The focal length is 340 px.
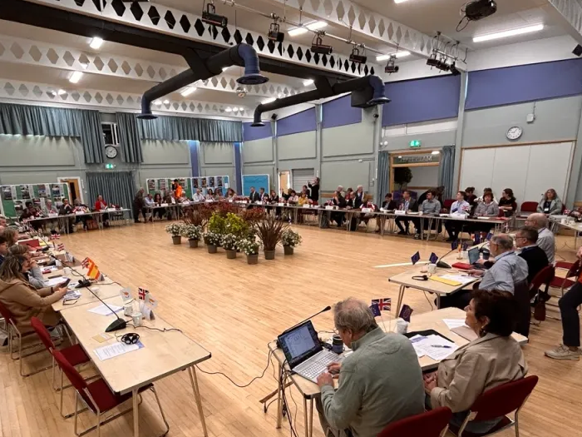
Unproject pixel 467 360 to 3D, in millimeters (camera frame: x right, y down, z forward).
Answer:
(893, 737, 1762)

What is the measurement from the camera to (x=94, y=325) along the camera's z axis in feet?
8.50

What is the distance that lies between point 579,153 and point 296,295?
8.56m

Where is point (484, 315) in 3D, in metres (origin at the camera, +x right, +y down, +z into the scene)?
(0.96, 0.50, 1.76)

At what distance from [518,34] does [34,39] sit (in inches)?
452

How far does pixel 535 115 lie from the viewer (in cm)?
980

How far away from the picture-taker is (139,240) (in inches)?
386

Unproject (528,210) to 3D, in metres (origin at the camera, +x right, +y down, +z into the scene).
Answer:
(6.25, -0.13, 9.75)

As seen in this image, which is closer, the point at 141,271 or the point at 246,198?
the point at 141,271

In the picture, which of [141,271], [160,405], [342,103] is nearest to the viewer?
[160,405]

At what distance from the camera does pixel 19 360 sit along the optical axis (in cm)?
327

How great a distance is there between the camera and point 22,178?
464 inches

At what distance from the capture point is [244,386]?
2.92 metres

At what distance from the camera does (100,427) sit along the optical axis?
214 cm

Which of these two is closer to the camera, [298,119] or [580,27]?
[580,27]

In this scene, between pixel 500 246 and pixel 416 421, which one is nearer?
pixel 416 421

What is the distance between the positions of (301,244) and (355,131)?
6.21 metres

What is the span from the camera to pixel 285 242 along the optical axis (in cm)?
755

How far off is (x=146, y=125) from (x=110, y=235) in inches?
230

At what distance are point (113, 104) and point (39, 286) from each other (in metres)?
11.7

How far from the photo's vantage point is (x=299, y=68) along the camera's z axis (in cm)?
974

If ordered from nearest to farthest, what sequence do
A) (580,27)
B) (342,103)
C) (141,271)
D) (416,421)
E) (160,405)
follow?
(416,421), (160,405), (141,271), (580,27), (342,103)

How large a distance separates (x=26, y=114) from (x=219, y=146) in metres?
8.19
